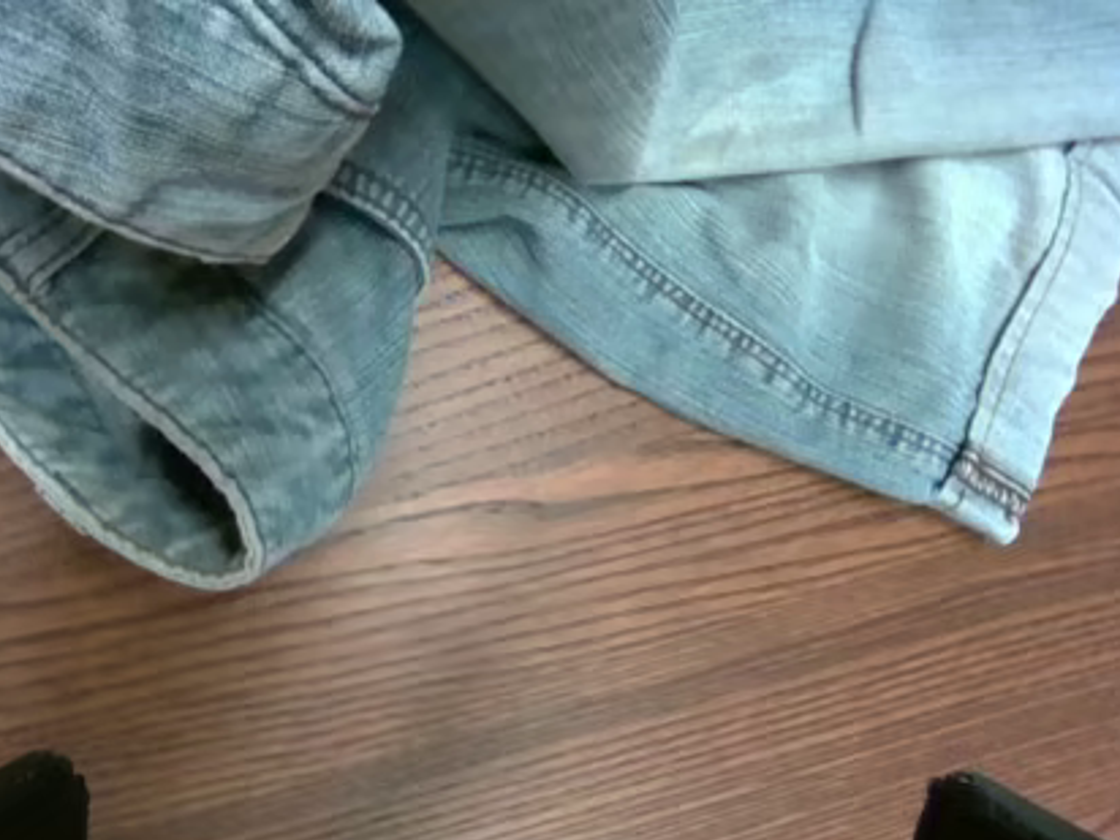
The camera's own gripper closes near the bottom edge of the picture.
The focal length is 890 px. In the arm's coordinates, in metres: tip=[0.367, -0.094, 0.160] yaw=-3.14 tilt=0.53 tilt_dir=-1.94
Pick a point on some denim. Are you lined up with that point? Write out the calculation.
Denim: pixel (129, 362)
Going straight down, the gripper lands at: (384, 626)
Error right in the picture ≈ -0.061 m
Error up in the picture ≈ 0.064 m
Picture right, in the arm's axes = (cos(yaw), sin(yaw)) = (cos(-3.14), sin(-3.14)) = (-1.000, -0.002)
Picture up, in the arm's axes = (-sin(yaw), cos(yaw)) = (0.002, -1.000)
Move = error right * picture right + error up * picture up = -0.061 * (-1.000, -0.002) + 0.064 * (0.002, -1.000) = (0.061, -0.064) m
Target = tip + move = (0.367, -0.094) + (0.061, -0.064) = (0.428, -0.158) m
Length of the move = sqrt(0.061^2 + (-0.064)^2) = 0.088 m
Lined up (within 0.02 m)? 0.088 >= 0.02, so no
